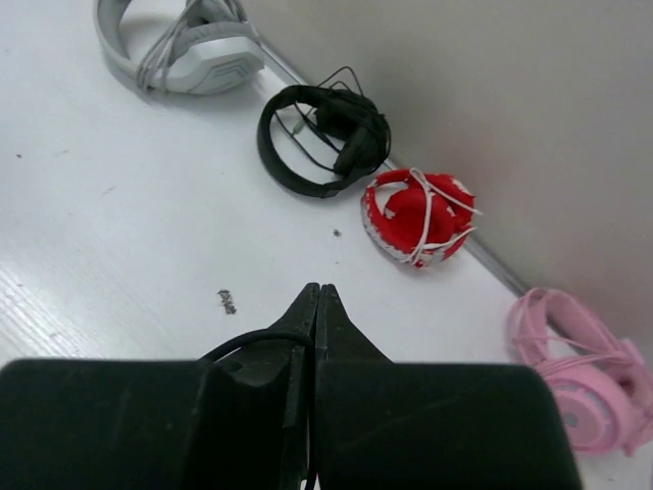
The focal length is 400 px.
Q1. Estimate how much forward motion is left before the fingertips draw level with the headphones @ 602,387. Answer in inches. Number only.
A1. 3.1

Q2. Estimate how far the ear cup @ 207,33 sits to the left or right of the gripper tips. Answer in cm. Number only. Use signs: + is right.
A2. -14.5

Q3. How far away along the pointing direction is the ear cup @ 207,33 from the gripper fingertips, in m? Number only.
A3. 0.398

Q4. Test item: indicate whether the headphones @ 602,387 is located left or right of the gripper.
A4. right

